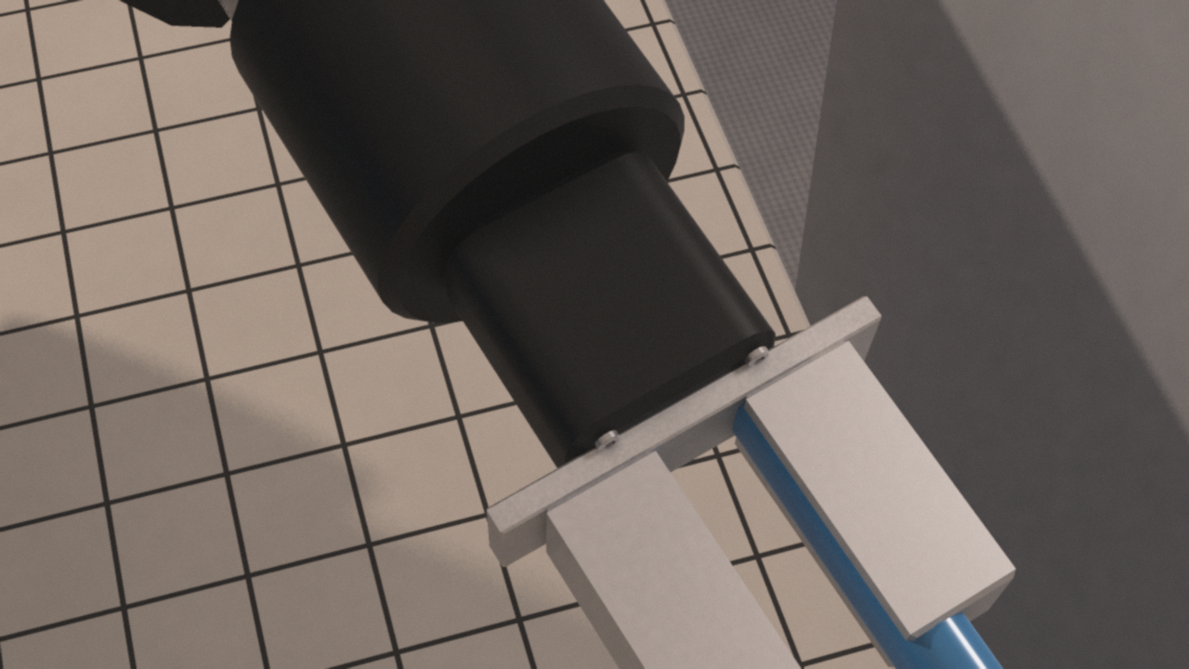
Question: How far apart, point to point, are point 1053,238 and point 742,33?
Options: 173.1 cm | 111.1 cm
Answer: 111.1 cm

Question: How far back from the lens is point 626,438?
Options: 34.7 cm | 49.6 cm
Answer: 34.7 cm

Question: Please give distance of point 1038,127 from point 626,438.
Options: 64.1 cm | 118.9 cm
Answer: 64.1 cm

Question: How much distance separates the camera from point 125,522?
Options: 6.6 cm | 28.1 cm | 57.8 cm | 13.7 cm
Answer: 57.8 cm

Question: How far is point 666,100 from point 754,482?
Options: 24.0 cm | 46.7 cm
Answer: 24.0 cm

